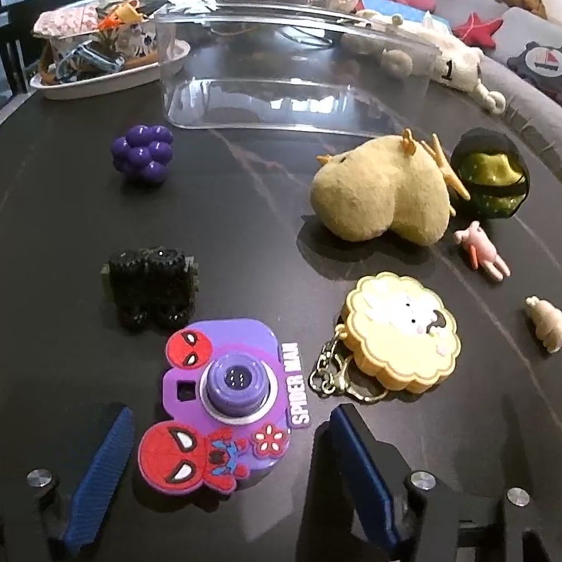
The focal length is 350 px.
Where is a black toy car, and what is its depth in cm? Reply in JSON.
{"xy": [153, 286], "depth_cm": 13.3}
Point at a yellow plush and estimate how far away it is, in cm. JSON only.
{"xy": [383, 195], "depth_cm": 14.9}
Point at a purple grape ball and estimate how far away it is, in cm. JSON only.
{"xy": [142, 153], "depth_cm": 18.2}
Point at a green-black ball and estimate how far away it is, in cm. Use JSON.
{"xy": [493, 175], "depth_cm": 16.0}
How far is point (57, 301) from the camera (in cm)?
15.3
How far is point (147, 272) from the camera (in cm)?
12.9
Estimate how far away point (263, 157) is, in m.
0.224
